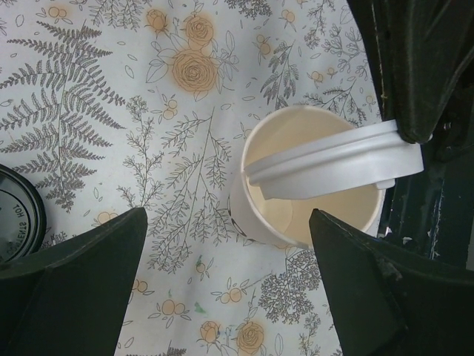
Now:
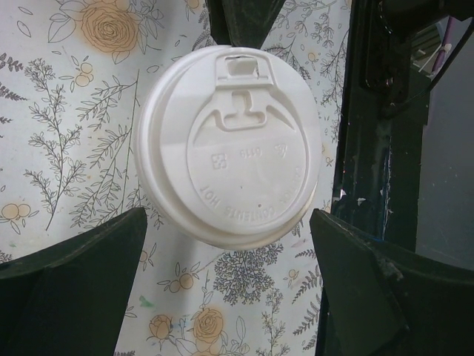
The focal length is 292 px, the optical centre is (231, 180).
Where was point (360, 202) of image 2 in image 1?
[405, 241]
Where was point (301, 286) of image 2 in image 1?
hidden
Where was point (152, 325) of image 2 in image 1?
[203, 329]
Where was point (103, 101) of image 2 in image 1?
[182, 132]
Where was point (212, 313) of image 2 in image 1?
[255, 327]
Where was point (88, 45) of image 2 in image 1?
[176, 85]
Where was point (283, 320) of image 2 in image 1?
[318, 344]
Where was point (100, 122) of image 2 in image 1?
[178, 149]
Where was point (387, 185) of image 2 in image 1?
[436, 227]
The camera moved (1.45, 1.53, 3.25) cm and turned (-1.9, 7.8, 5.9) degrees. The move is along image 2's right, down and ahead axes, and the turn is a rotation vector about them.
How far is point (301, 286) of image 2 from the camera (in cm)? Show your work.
In image 1: hidden, so can't triangulate
Estimated depth: about 27.9 cm
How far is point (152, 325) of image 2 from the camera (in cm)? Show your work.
In image 1: (203, 329)
Lens distortion: small
Without the rotation = (203, 329) rotated by (1.9, -7.8, -5.9) degrees = (178, 324)
Parallax in x = 178 - 152 = 26 px
Pixels from centre = 178 - 231 = -53 px
Depth = (focal length * move right - pixels from centre * move ahead) / parallax = (292 * 1.45 - (-53) * 3.25) / 26 = (423.4 - (-172.25)) / 26 = 595.65 / 26 = 22.9 cm
